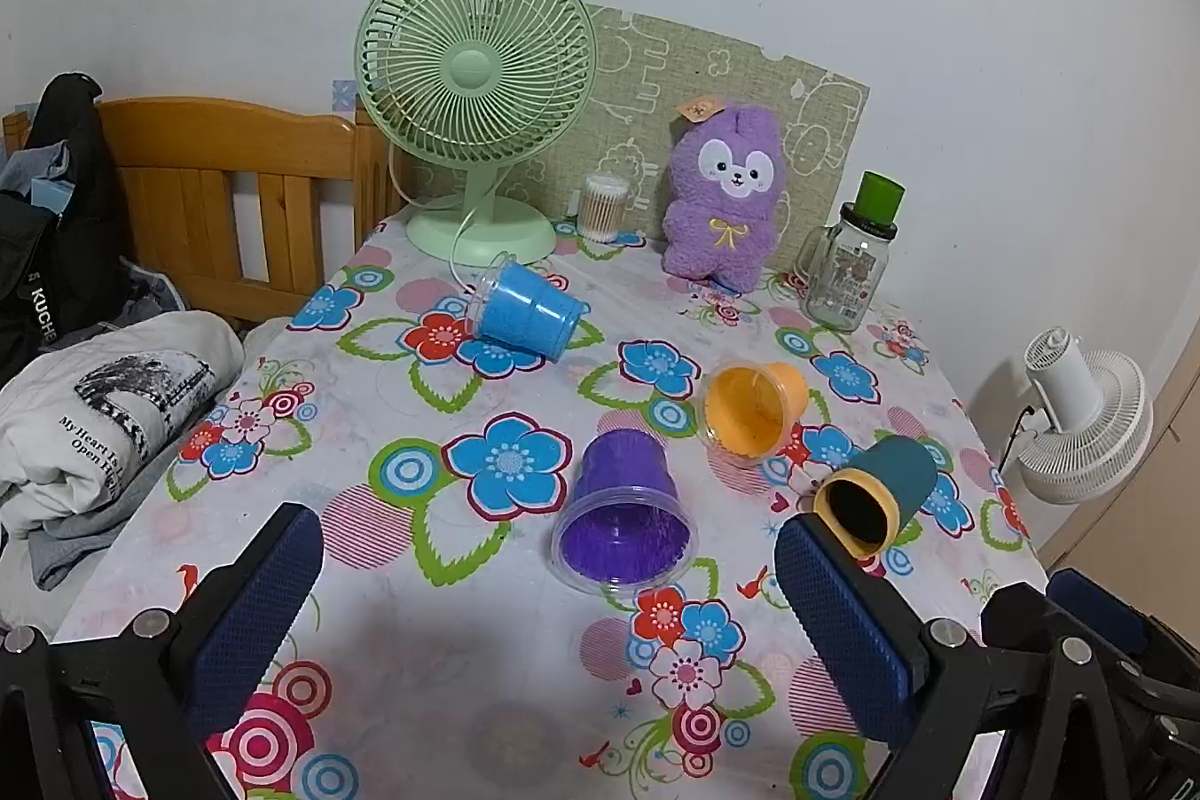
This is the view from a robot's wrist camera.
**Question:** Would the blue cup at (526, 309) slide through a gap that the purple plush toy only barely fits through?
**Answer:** yes

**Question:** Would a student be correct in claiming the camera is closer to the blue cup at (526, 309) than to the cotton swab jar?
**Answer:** yes

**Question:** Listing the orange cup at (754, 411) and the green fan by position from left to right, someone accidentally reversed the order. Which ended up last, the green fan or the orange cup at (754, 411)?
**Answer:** the green fan

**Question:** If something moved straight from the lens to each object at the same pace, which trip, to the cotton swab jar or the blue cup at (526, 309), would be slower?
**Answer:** the cotton swab jar

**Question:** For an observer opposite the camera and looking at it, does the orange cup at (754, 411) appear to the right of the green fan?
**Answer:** no

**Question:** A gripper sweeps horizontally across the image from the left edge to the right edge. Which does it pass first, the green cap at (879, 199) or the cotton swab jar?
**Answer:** the cotton swab jar

